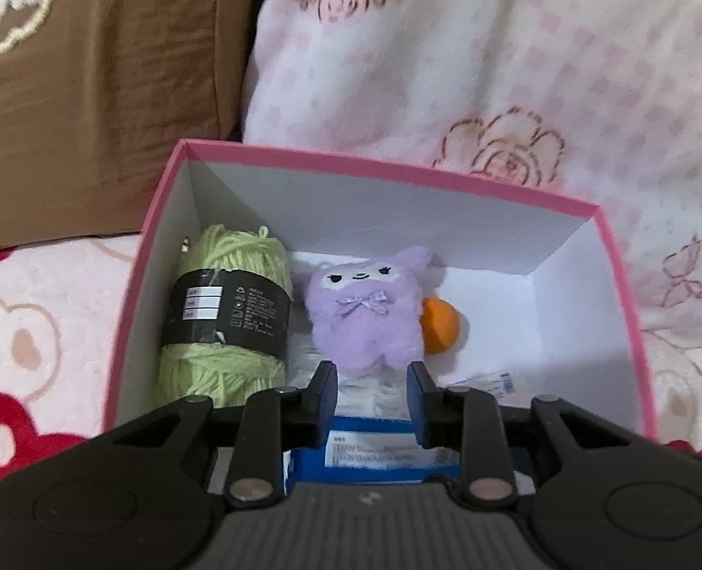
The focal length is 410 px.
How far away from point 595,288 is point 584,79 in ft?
0.486

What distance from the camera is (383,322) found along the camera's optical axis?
0.741 ft

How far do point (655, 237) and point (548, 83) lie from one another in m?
0.164

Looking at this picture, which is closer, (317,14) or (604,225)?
(317,14)

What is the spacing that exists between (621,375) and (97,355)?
1.150 feet

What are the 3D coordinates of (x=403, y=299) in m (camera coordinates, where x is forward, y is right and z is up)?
(0.239, 0.031, -0.008)

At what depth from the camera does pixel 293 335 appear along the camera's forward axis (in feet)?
0.836

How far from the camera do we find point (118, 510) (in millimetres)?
51

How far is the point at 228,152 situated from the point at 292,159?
37 millimetres

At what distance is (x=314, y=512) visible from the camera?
56mm

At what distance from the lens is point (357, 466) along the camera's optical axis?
0.681ft

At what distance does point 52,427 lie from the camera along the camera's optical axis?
0.212 m

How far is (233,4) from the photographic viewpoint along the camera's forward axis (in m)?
0.221

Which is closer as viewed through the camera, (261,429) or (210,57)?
(261,429)

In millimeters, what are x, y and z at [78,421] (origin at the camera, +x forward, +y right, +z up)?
(219, -185, -93)

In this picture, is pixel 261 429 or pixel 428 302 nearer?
pixel 261 429

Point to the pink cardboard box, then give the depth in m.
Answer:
(577,303), 0.270 m

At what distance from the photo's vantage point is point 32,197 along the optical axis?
0.752ft
